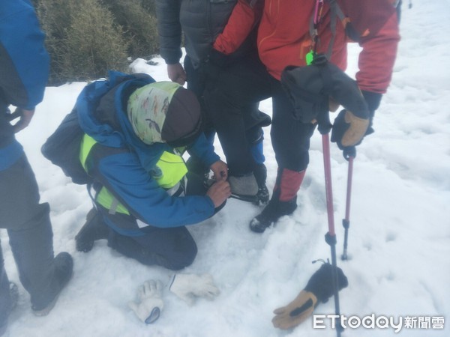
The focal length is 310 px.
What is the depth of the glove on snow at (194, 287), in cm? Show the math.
Edges: (169, 289), (218, 289)
Physical size ≈ 30.0 cm
Size in the image = 218 - 169 = 49 px
Depth = focal length · physical size / size in the image = 310 · 30.0 / 49 = 189.8 cm
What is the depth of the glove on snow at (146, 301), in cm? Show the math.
Edges: (148, 280), (148, 323)
Physical size ≈ 25.9 cm
Size in the image = 323 - 280 = 43 px
Depth = focal length · physical size / size in the image = 310 · 25.9 / 43 = 186.7 cm
